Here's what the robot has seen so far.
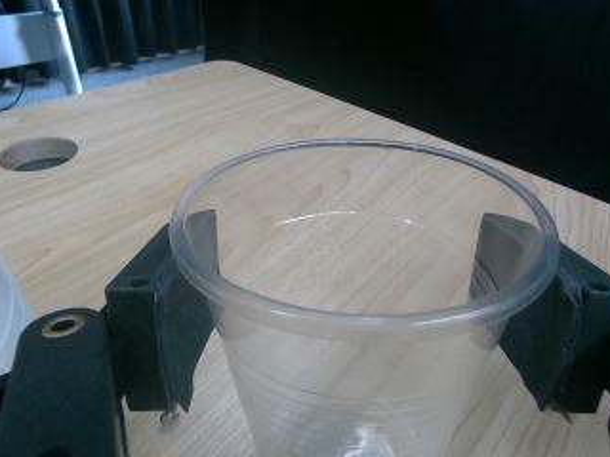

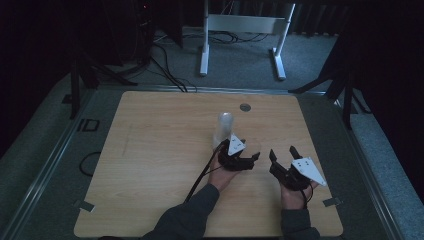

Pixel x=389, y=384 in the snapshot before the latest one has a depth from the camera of 66 millimetres.
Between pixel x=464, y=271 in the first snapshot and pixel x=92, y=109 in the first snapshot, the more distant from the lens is pixel x=92, y=109 in the first snapshot.
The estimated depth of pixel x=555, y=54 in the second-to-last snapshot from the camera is 900 millimetres.
